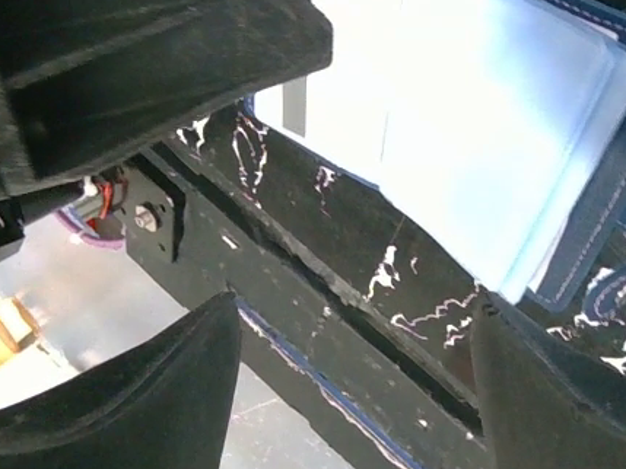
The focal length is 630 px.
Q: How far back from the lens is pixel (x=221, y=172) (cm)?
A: 34.0
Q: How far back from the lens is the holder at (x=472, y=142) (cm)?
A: 20.0
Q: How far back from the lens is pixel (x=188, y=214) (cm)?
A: 39.8
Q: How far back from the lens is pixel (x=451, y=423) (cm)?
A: 31.7
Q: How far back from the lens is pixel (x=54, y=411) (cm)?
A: 8.0
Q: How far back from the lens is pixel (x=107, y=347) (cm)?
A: 66.1
